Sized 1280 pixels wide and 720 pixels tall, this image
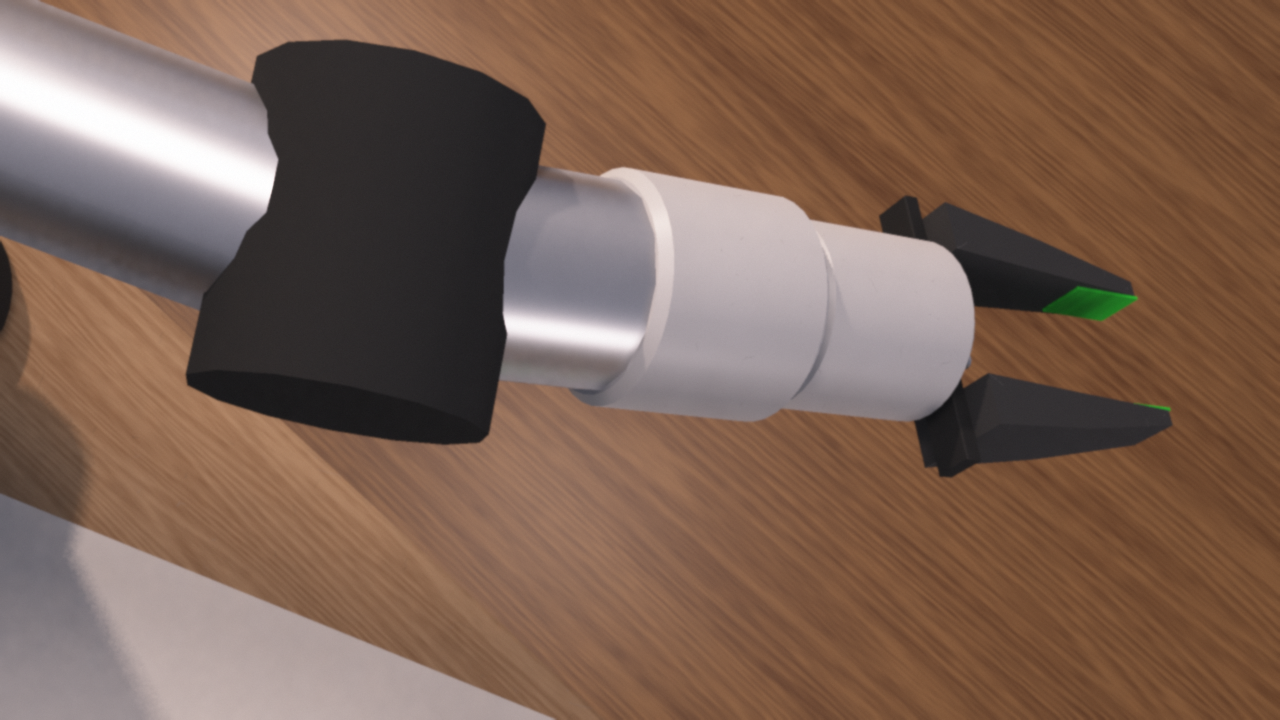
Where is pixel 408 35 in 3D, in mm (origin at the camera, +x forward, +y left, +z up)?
(1696, 225, 316)

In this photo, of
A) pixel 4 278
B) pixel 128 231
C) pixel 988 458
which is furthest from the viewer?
pixel 4 278

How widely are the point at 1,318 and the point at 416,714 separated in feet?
0.92

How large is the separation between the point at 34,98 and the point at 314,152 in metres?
0.07

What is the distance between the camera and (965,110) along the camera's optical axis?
168.9 centimetres

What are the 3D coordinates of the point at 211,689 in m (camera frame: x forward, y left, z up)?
(0.828, 0.204, -0.157)

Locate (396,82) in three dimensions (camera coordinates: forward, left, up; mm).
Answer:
(425, 59, 68)

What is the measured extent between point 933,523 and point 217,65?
0.81m

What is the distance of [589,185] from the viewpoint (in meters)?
0.47

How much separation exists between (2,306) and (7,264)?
23 millimetres

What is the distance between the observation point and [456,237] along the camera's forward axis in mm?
427

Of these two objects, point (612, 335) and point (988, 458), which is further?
point (988, 458)

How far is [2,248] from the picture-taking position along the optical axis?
2.833ft

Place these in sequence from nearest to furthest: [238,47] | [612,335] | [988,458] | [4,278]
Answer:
1. [612,335]
2. [988,458]
3. [4,278]
4. [238,47]

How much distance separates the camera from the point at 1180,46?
170.6 cm

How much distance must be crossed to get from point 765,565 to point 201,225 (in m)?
1.21

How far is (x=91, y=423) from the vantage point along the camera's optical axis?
2.803ft

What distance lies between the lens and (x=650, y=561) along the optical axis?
1.59 m

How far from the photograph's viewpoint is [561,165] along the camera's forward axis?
5.482ft

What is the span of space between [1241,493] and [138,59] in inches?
54.26

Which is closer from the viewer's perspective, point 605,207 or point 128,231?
point 128,231

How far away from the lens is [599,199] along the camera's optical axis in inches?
18.44
